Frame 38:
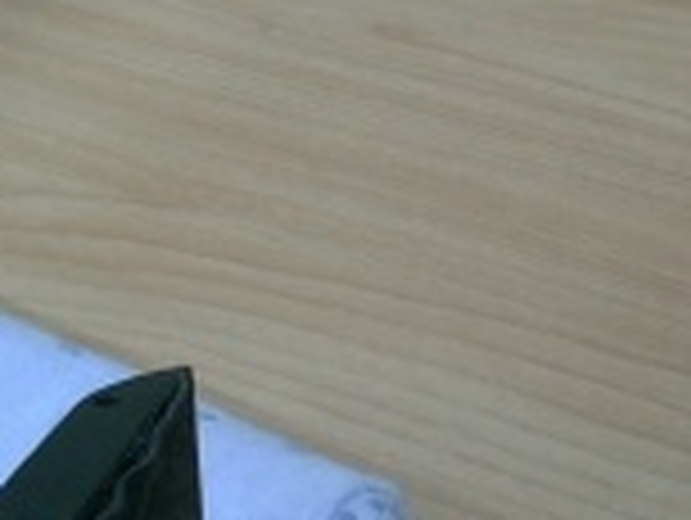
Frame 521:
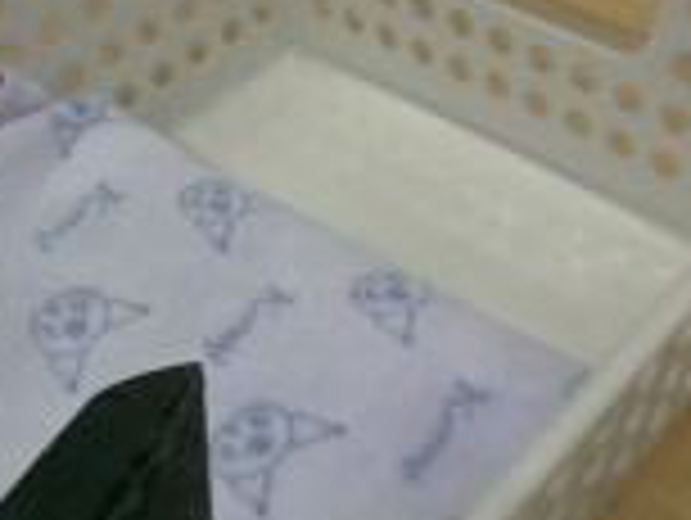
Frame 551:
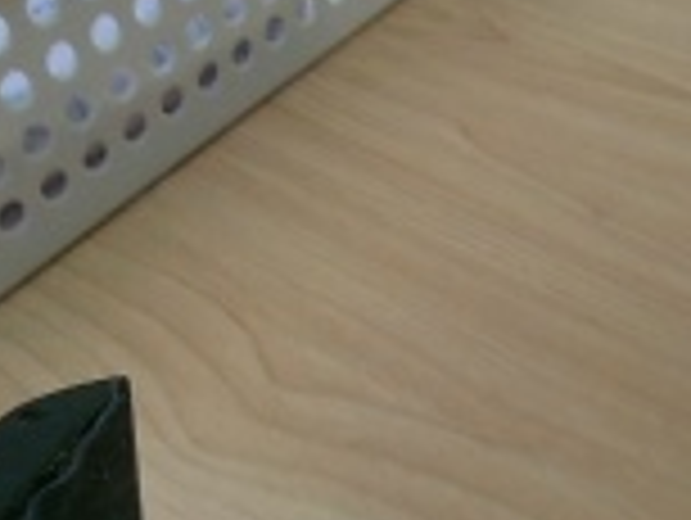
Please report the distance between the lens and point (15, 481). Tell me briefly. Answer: The distance from the camera to point (15, 481) is 7.6 cm.
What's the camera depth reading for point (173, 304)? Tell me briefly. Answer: The distance from the camera to point (173, 304) is 26.8 cm.
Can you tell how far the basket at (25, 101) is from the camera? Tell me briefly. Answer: The z-distance from the camera to the basket at (25, 101) is 25.8 cm.
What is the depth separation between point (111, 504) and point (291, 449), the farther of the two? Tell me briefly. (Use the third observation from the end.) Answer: Taking point (111, 504) as the reference, point (291, 449) is farther away by 10.1 cm.
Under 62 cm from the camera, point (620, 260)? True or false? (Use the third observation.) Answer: true
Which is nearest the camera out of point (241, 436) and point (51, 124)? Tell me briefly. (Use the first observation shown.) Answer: From the camera's viewpoint, the closer of point (241, 436) and point (51, 124) is point (241, 436).
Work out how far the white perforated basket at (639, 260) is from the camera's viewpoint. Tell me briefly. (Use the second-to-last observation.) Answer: Looking through the camera, the white perforated basket at (639, 260) is about 27.2 cm away.
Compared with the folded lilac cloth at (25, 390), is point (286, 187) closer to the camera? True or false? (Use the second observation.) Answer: false
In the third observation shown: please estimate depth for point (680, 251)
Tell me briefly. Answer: The camera sees point (680, 251) at a depth of 25.8 cm.
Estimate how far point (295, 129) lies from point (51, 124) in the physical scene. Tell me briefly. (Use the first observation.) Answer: Straight-line distance, point (51, 124) to point (295, 129): 7.6 cm.
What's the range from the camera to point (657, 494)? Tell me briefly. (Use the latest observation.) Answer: The depth of point (657, 494) is 20.4 cm.
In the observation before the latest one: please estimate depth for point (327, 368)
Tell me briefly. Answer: Relative to the camera, point (327, 368) sits at a depth of 21.7 cm.
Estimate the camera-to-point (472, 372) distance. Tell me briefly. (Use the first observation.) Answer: The camera sees point (472, 372) at a depth of 21.3 cm.
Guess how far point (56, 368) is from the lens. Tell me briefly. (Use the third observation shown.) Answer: Measured from the camera, point (56, 368) is 25.7 cm away.
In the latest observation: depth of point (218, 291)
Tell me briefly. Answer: Point (218, 291) sits 27.0 cm from the camera.
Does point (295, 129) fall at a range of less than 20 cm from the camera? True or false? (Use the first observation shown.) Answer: false
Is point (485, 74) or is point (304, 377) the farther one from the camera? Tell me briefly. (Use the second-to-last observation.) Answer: Of point (485, 74) and point (304, 377), the more distant from the viewpoint is point (485, 74).
